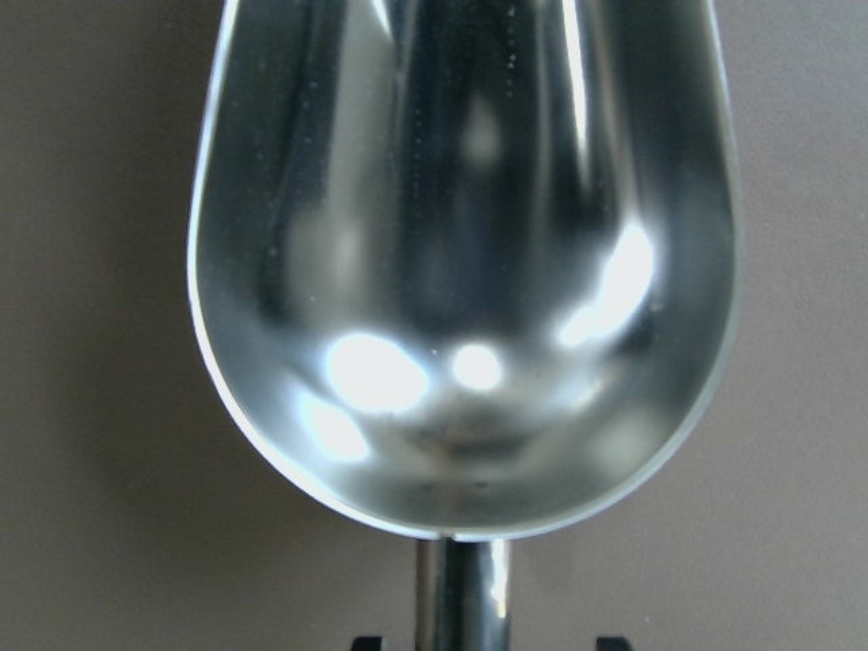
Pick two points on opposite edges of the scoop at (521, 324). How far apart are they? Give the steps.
Actual span ≈ 10.0 cm
Edge pixels: (195, 324), (733, 324)
Span in pixels = 733 − 195 = 538 px
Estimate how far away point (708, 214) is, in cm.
12.6
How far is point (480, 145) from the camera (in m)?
0.133
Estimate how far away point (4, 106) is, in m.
0.137
